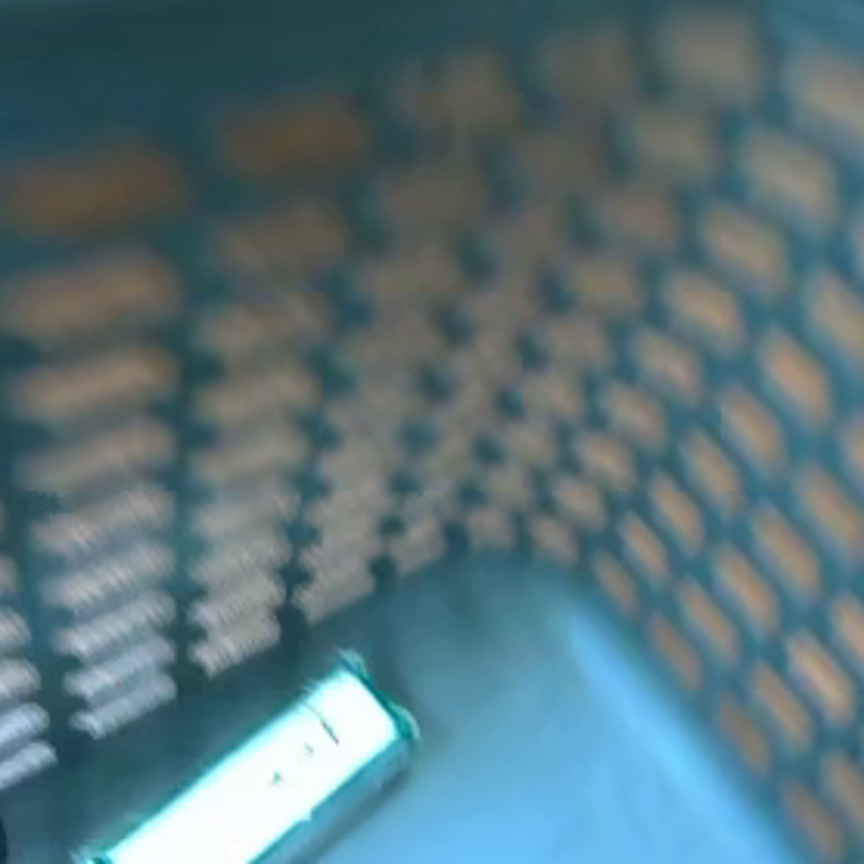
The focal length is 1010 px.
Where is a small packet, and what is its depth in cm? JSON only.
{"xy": [247, 800], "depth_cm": 28.1}
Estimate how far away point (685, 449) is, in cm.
30.8
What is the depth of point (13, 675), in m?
0.232
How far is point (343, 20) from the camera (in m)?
0.150
